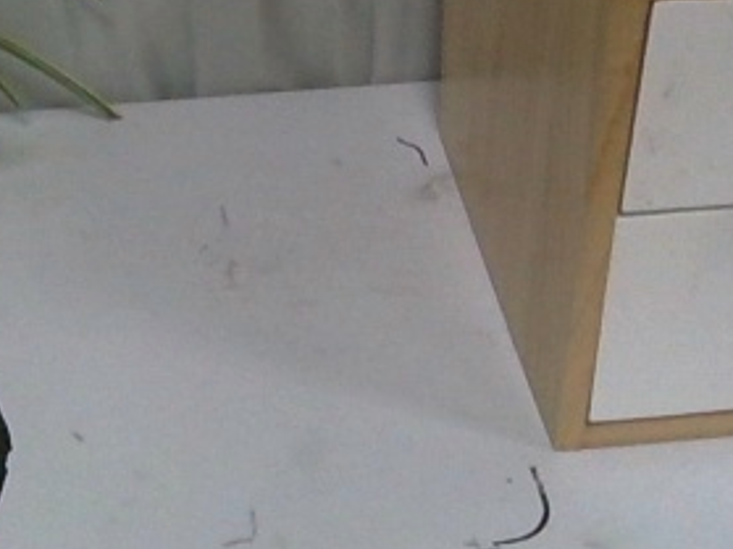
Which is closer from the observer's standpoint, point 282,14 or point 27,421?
point 27,421

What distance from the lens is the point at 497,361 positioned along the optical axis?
1.594 ft

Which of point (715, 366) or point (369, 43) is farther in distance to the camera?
point (369, 43)

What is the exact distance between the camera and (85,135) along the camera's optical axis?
2.104 feet

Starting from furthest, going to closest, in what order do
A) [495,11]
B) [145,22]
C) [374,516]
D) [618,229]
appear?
[145,22], [495,11], [374,516], [618,229]

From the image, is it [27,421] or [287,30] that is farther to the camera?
[287,30]

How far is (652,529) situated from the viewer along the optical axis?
0.414 metres

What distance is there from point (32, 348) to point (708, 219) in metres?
0.304

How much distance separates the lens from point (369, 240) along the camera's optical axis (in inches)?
21.98

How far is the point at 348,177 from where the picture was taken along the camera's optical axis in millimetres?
606

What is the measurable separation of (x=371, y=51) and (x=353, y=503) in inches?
13.46

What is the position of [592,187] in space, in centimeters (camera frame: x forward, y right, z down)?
(36.0, 7.6, -3.0)

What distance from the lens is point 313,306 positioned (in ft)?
1.692

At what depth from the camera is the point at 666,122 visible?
346 millimetres

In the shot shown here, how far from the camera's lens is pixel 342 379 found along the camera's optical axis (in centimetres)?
47.7

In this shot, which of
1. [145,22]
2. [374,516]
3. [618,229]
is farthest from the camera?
[145,22]

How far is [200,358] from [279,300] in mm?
53

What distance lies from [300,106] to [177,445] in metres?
0.290

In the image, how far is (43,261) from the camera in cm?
54.1

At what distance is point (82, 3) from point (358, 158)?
7.67 inches

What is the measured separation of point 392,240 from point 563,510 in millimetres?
186

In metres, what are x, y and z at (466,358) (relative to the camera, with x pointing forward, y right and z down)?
(0.488, 0.044, 0.037)

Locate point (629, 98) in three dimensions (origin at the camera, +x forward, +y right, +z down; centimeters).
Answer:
(33.9, 8.4, -5.7)
